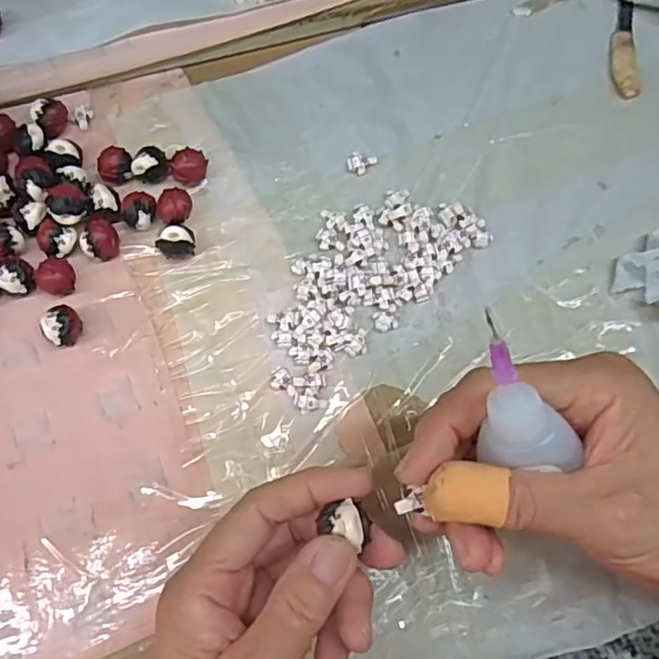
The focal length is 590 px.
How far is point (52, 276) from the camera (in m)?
0.303
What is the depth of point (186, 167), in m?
0.323
